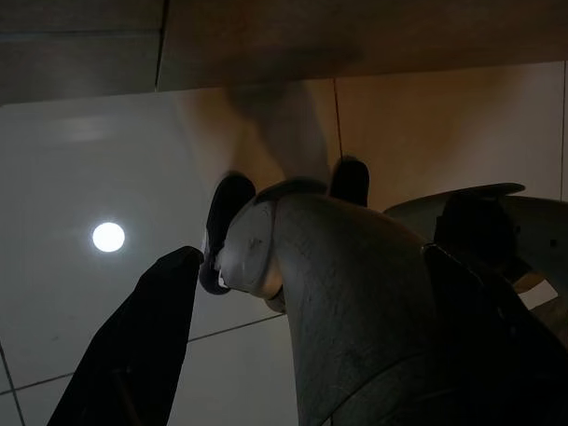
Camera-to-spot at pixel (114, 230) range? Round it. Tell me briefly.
It's roughly 56 cm from the lens.
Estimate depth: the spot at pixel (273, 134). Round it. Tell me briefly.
Depth: 60 cm.
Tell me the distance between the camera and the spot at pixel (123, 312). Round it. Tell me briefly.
Looks like 8 cm.
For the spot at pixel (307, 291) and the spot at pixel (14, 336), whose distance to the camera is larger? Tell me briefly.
That would be the spot at pixel (14, 336).
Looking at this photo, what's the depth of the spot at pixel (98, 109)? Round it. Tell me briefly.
53 cm, roughly.
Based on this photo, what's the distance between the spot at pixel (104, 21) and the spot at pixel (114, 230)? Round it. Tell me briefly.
It comes to 37 cm.
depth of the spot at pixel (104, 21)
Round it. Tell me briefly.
The depth is 25 cm.
